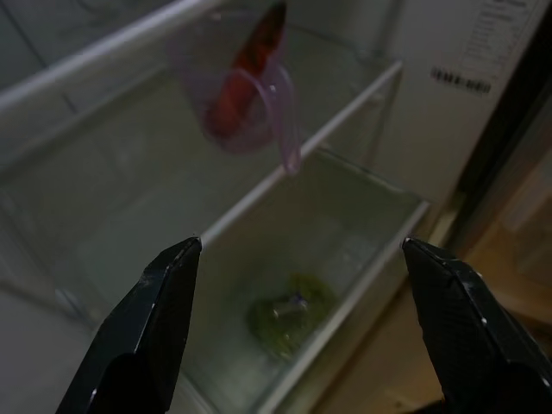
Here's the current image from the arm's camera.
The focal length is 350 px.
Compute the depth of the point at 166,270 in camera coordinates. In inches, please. approximately 3.2 inches
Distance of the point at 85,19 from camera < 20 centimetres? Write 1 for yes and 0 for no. 0
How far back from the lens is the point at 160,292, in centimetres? approximately 7.4 centimetres
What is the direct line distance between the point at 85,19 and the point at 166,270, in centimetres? approximately 46.0 centimetres
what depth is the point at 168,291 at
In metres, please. approximately 0.077 metres
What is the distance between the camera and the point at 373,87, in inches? approximately 16.9 inches
